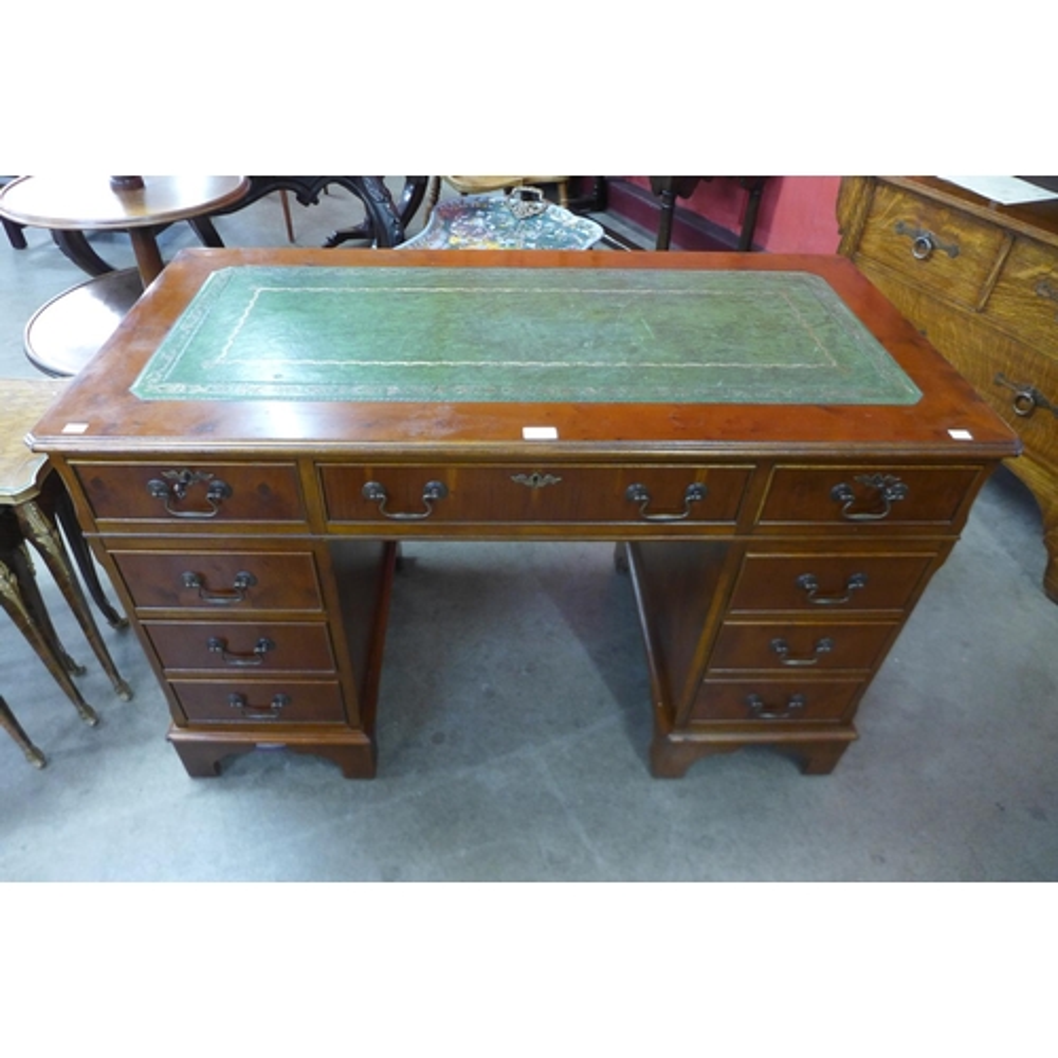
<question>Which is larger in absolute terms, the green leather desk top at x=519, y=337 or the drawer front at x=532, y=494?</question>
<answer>The green leather desk top is bigger.</answer>
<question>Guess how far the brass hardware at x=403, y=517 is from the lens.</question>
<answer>Maybe 1.183 metres.</answer>
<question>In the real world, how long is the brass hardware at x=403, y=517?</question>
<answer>around 0.101 metres</answer>
